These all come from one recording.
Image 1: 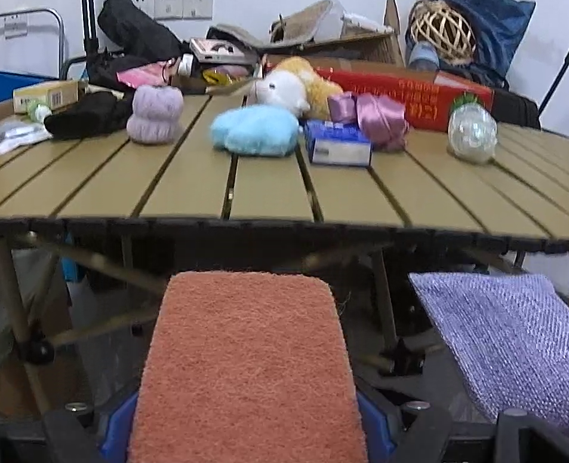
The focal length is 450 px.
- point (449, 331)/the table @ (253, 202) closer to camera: point (449, 331)
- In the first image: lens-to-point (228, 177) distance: 35.3 centimetres
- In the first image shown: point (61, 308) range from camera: 53.9 centimetres
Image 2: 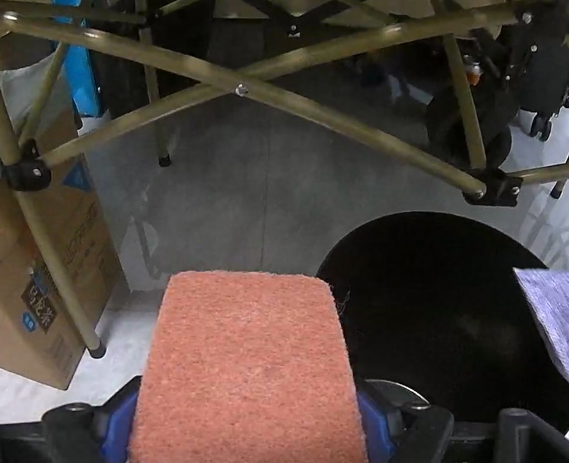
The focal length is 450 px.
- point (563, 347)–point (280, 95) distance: 23.2 centimetres
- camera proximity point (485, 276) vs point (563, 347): point (563, 347)
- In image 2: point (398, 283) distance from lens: 40.3 centimetres
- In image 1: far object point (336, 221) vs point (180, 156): point (180, 156)
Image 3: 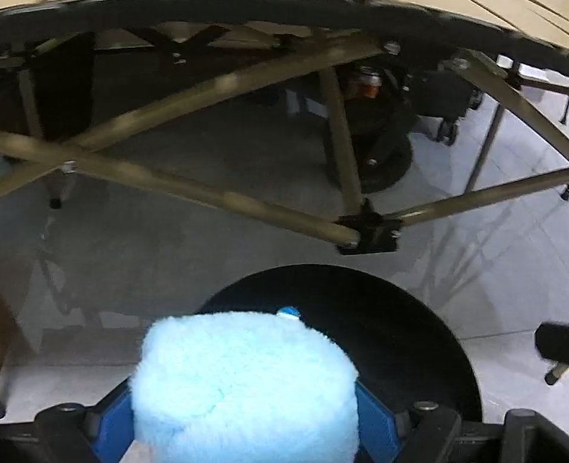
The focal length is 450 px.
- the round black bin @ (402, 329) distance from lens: 34.9 centimetres
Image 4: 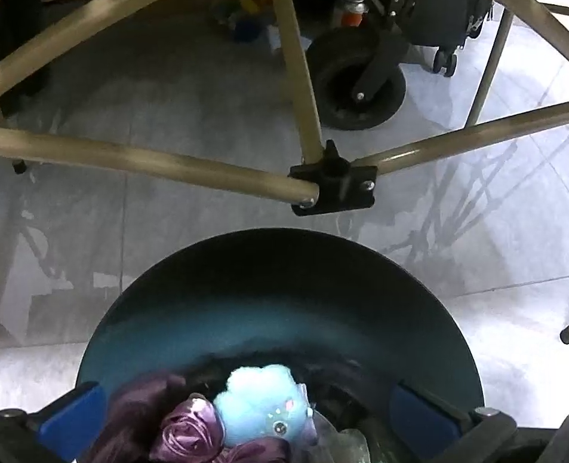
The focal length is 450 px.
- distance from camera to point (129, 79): 87.6 centimetres
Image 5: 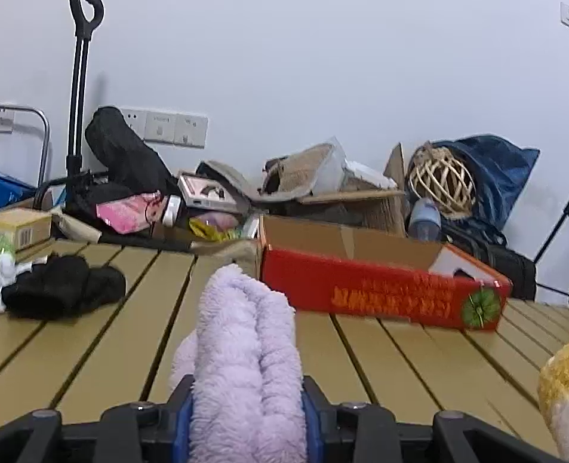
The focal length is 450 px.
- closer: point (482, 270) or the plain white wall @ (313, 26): point (482, 270)
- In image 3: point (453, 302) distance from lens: 70.4 centimetres
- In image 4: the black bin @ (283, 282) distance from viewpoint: 27.6 centimetres
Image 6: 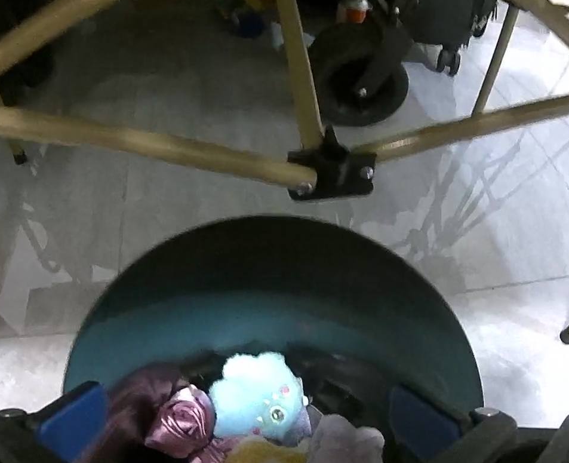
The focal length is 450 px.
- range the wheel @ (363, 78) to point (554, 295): 45.4 centimetres
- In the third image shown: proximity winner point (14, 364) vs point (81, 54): point (14, 364)
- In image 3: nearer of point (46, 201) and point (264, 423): point (264, 423)
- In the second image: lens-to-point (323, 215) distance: 76.6 centimetres
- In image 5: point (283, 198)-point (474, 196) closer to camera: point (283, 198)
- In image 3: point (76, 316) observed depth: 60.4 centimetres
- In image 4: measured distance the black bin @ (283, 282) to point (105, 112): 68.3 centimetres
